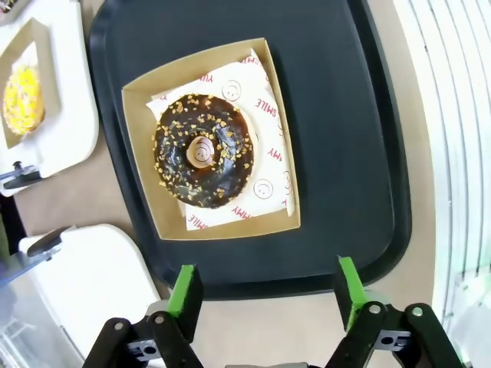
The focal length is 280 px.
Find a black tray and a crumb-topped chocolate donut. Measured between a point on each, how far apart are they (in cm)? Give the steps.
Black tray: at (343, 122), depth ≈ 21.5 cm
Crumb-topped chocolate donut: at (203, 149), depth ≈ 22.7 cm
Offset in the image plane ≈ 11.7 cm
Depth offset = 22.7 − 21.5 = 1.2 cm
Distance = √(offset in the image plane² + depth offset²) = √(11.7² + 1.2²) = 11.8 cm
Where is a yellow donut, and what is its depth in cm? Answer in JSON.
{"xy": [23, 99], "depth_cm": 25.4}
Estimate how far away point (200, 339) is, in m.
0.318
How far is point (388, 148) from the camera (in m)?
0.210
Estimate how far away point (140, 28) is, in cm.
23.4
